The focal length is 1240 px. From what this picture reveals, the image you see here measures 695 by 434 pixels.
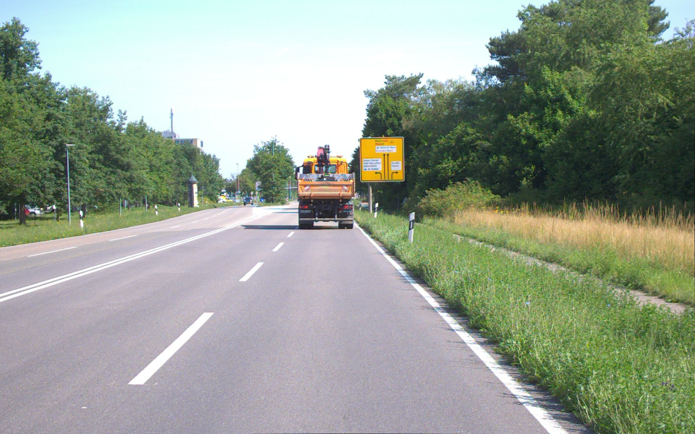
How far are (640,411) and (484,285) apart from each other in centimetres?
843

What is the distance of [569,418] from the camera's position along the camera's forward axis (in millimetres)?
8544

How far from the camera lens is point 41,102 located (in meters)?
74.4

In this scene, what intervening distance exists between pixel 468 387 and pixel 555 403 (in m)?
0.90

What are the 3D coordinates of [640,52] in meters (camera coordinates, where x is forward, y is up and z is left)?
(61.96, 7.93, -14.74)

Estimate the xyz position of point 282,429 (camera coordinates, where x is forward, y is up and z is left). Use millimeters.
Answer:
(8022, -1397, 408)

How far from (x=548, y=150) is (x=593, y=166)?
7.11 metres

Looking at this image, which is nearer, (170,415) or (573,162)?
(170,415)

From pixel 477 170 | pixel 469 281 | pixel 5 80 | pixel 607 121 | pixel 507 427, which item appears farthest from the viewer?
pixel 477 170

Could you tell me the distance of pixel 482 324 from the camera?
556 inches

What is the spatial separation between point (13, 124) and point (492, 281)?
61675 millimetres

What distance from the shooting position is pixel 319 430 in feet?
26.5

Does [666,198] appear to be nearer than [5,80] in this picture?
Yes

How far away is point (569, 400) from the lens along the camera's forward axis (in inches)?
358

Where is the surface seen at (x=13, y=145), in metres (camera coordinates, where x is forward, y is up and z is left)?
(71.86, 3.89, 19.21)

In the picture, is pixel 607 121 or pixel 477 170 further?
pixel 477 170

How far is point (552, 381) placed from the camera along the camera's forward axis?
385 inches

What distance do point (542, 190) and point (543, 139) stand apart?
18.7 ft

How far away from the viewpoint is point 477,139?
260ft

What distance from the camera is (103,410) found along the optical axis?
8680 millimetres

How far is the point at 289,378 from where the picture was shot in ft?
33.3

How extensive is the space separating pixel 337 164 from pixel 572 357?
45.5 meters

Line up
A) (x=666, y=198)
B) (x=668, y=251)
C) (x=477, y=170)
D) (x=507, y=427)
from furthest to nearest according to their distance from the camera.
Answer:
(x=477, y=170) → (x=666, y=198) → (x=668, y=251) → (x=507, y=427)
